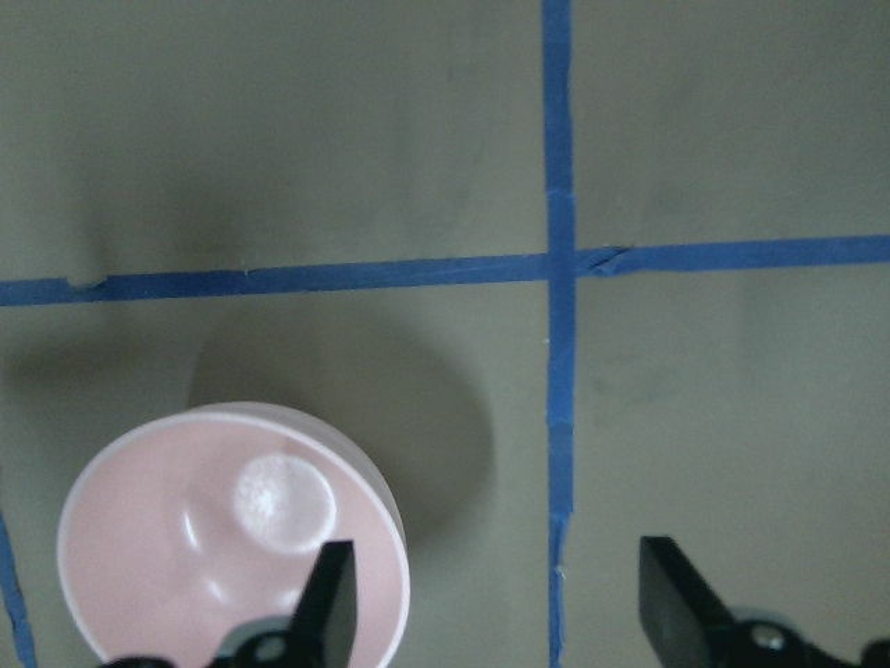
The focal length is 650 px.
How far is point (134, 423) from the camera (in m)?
0.260
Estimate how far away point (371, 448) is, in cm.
25.6
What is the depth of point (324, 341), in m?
0.246
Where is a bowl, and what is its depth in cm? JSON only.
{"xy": [228, 544], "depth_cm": 26.2}
